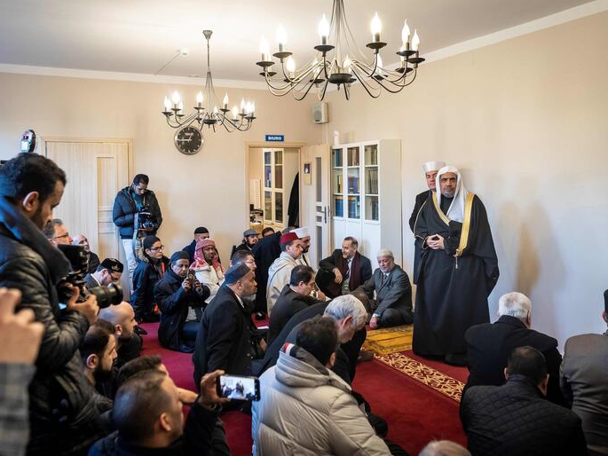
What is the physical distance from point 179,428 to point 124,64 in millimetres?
6023

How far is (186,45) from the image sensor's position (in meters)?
5.70

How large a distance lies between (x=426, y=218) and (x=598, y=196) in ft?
4.72

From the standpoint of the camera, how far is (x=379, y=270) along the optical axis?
19.5ft

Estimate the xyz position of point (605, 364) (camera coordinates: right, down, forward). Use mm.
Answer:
(1320, 596, 2346)

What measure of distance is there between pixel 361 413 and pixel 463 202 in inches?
128

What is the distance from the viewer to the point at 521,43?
199 inches

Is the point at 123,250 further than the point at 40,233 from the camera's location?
Yes

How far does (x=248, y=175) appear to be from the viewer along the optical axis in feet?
26.2

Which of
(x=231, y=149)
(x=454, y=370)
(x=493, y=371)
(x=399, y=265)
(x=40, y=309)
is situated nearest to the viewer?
(x=40, y=309)

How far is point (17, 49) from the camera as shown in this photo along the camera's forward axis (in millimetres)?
5814

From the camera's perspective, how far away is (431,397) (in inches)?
155

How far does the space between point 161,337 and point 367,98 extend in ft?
13.9

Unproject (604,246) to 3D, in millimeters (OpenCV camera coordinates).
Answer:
(2486, 150, 4425)

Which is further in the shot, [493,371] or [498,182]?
[498,182]

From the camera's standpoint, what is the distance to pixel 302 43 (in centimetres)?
571

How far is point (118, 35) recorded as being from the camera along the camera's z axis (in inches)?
207

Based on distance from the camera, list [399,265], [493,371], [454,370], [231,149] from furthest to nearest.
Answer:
[231,149] → [399,265] → [454,370] → [493,371]

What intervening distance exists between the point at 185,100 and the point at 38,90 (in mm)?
1888

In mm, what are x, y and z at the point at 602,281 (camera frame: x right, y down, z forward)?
(2475, 446, 4446)

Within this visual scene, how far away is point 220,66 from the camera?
22.5 ft

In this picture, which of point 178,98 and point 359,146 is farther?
point 359,146

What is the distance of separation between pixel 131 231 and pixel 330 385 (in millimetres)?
5497
